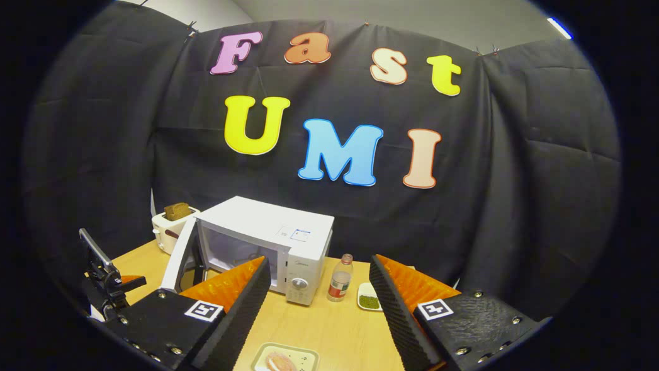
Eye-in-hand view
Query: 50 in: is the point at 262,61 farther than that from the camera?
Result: No.
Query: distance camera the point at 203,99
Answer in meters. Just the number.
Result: 0.804
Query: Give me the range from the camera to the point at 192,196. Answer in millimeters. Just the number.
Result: 864
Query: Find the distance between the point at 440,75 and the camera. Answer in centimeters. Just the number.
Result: 78.7
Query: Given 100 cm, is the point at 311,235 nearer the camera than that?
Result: Yes.
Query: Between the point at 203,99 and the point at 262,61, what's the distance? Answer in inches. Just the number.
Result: 15.1
